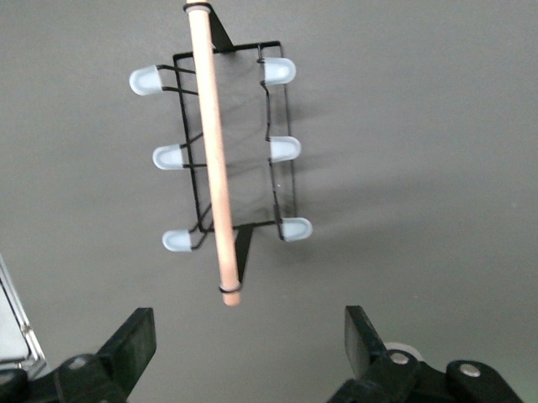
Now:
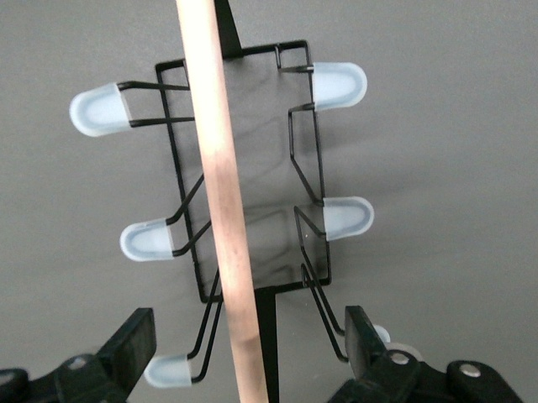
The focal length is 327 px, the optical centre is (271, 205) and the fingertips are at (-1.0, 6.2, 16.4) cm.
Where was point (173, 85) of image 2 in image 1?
[184, 69]
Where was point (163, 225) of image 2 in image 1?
[177, 148]
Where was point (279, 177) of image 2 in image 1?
[259, 140]
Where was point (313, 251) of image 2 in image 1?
[283, 197]
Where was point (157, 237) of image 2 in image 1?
[173, 154]
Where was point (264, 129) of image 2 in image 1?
[249, 104]
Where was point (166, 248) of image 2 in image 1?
[178, 162]
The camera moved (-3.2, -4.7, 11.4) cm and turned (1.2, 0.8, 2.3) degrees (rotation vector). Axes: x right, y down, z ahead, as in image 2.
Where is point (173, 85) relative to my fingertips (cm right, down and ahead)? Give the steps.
Same point in image 1: (184, 69)
Lens distortion: small
Without the rotation = (184, 69) rotated by (-1.2, -0.8, -2.3) degrees = (175, 80)
Shift in y = 80 - 85 = -5 px, too small to triangulate
Depth ≈ 28.2 cm
Right of the camera = (x - centre x) * depth / focal length = (173 - 271) * 28.2 / 327 = -8.5 cm
Down from the camera = (y - centre y) * depth / focal length = (85 - 205) * 28.2 / 327 = -10.3 cm
From the fingertips = (right, down, depth) - fingertips = (-8.5, -10.3, 28.2) - (-1.0, 6.2, 16.4) = (-7.5, -16.5, 11.8) cm
Between the fingers? no
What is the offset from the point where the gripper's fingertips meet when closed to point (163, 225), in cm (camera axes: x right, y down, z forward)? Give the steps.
Same point in image 1: (177, 148)
Lens distortion: small
Without the rotation = (177, 148) rotated by (-1.2, -0.8, -2.3) degrees = (170, 159)
Shift in y = 159 - 225 = -66 px
Pixels from centre = 159 - 205 = -46 px
Depth = (focal length * move down - pixels from centre * move ahead) / shift = (327 * (-4.7) - (-46) * 11.4) / (-66) = (-1536.9 - (-524.4)) / (-66) = -1012.5 / (-66) = 15.3 cm
Right of the camera = (x - centre x) * depth / focal length = (163 - 271) * 15.3 / 327 = -5.1 cm
Down from the camera = (y - centre y) * depth / focal length = (225 - 205) * 15.3 / 327 = 0.9 cm
From the fingertips = (right, down, depth) - fingertips = (-5.1, 0.9, 15.3) - (-1.0, 6.2, 16.4) = (-4.1, -5.3, -1.1) cm
Between the fingers? no
